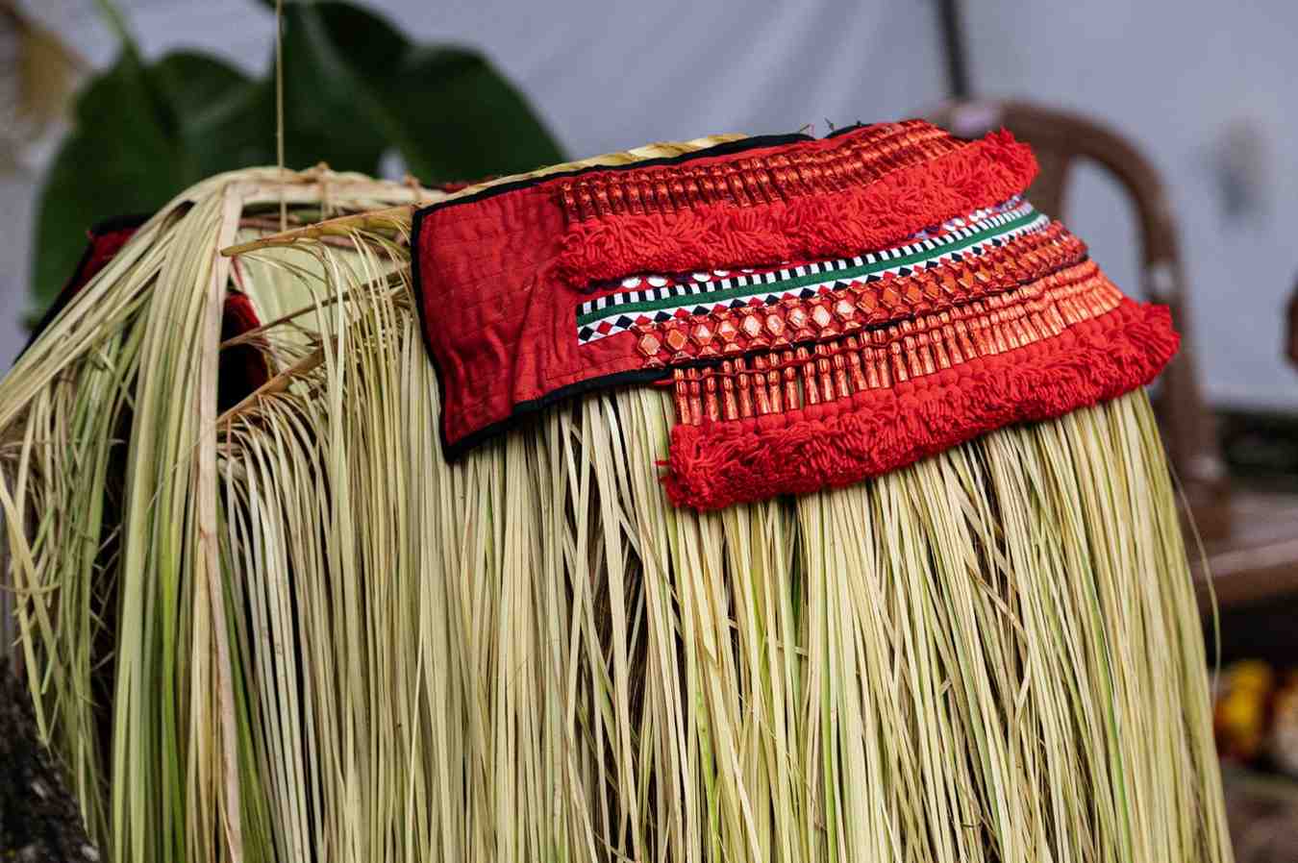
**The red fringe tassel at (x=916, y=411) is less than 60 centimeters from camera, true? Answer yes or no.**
no

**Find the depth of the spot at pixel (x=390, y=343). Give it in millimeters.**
It's 1135 millimeters away.

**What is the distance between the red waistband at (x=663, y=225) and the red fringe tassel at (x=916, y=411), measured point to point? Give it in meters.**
roughly 0.182 meters

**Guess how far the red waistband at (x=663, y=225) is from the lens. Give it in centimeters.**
It's roughly 107.9 centimeters from the lens.

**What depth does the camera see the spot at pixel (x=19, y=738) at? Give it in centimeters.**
Looks like 108.6 centimeters.

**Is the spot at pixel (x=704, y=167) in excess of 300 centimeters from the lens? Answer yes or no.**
no

